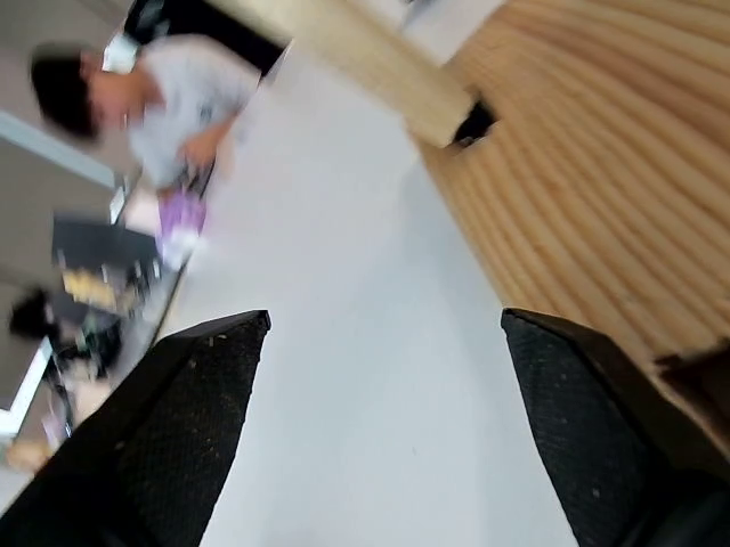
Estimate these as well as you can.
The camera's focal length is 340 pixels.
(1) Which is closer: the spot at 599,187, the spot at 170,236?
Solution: the spot at 599,187
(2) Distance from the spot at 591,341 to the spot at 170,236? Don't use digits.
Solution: seven hundred twenty-eight millimetres
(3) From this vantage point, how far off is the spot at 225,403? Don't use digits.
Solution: seventy-seven millimetres
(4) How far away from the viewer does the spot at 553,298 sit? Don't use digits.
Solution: one hundred eight millimetres
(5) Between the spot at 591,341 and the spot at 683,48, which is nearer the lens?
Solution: the spot at 591,341
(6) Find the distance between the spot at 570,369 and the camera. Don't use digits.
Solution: sixty-six millimetres
